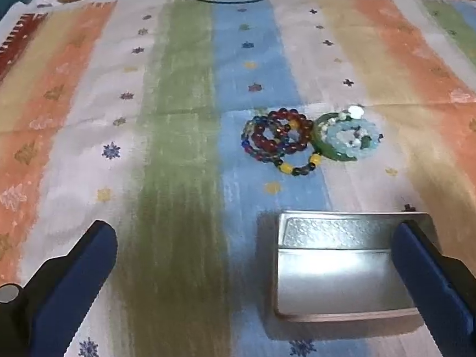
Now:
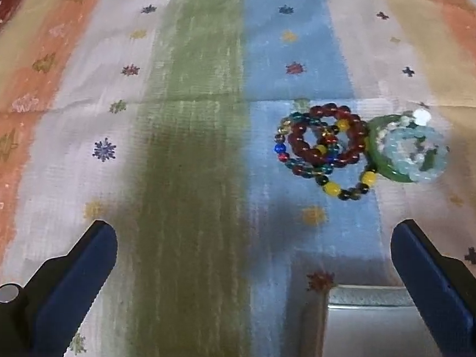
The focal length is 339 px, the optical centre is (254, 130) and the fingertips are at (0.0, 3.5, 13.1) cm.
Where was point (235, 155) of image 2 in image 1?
[211, 150]
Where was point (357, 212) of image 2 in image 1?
[306, 183]
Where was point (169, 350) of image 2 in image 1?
[165, 286]
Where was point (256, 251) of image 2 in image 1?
[230, 213]
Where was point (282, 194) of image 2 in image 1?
[248, 174]
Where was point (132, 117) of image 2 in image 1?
[131, 127]
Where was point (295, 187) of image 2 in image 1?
[258, 169]
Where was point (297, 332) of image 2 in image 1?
[266, 269]
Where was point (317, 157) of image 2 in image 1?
[273, 146]
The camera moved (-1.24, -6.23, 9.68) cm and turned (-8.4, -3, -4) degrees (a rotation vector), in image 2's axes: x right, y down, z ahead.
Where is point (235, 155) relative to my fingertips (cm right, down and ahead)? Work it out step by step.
Match in image 1: (211, 150)
Lens distortion: small
Without the rotation = (211, 150) rotated by (8.4, 3, 4) degrees = (229, 98)
Shift in y = 98 - 155 = -57 px
Pixels from centre = 98 - 130 = -32 px
Depth = (focal length * move down - pixels from centre * move ahead) / shift = (339 * (-6.23) - (-32) * 9.68) / (-57) = (-2111.97 - (-309.76)) / (-57) = -1802.21 / (-57) = 31.6 cm
Right of the camera = (x - centre x) * depth / focal length = (235 - 254) * 31.6 / 339 = -1.8 cm
Down from the camera = (y - centre y) * depth / focal length = (155 - 130) * 31.6 / 339 = 2.3 cm
Offset = (right, down, depth) - fingertips = (-1.8, 2.3, 31.6) - (0.0, 3.5, 13.1) = (-1.8, -1.2, 18.5) cm
Between the fingers? no
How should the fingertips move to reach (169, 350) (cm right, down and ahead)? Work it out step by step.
Match in image 1: (165, 286)
Lens distortion: too large to triangulate
Estimated depth ≈ 19.9 cm
Right of the camera ≈ -6.1 cm
Down from the camera ≈ 15.7 cm
Offset = (right, down, depth) - fingertips = (-6.1, 15.7, 19.9) - (0.0, 3.5, 13.1) = (-6.1, 12.2, 6.8) cm
Between the fingers? no
